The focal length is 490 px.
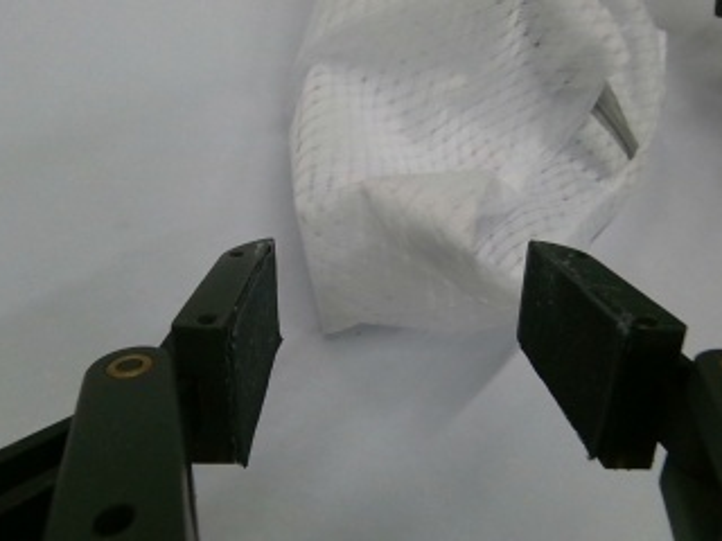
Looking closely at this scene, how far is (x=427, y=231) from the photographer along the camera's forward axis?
0.129m

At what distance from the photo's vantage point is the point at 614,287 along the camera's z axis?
8.3cm

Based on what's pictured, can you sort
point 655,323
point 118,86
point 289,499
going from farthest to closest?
point 118,86 → point 289,499 → point 655,323

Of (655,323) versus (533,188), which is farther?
(533,188)

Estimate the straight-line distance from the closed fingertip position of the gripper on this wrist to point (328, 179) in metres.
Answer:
0.053

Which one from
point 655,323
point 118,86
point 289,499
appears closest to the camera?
point 655,323

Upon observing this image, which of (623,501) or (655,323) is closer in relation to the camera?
(655,323)

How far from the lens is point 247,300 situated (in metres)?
0.082

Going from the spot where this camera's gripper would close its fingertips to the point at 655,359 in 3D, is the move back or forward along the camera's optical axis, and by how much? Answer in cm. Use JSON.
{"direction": "back", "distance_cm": 4.0}

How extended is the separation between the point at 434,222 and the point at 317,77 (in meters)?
0.073

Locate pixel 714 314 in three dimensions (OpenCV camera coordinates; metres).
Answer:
(0.150, 0.019, 0.209)

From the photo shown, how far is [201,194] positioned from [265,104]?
4.6 centimetres

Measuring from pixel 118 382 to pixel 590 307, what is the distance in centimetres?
7.2

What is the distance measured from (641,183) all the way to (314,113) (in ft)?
0.528

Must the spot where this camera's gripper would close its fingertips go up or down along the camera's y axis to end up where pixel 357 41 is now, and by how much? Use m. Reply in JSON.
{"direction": "up", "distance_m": 0.080}

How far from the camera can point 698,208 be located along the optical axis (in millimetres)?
233

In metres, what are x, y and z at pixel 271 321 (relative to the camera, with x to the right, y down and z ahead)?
(-0.019, 0.011, 0.105)

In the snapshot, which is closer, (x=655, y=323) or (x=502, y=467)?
(x=655, y=323)

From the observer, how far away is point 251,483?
0.136 m

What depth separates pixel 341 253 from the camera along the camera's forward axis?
142 mm

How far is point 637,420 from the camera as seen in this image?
0.075 metres

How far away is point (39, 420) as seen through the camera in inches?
5.00

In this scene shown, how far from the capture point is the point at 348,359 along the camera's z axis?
155 mm

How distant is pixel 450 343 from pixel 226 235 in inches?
3.26

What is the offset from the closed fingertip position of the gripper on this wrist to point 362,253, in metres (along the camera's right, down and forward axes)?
(-0.008, -0.007, 0.028)

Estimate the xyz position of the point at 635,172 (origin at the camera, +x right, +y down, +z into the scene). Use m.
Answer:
(0.107, -0.038, 0.192)

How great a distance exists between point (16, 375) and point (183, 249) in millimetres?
57
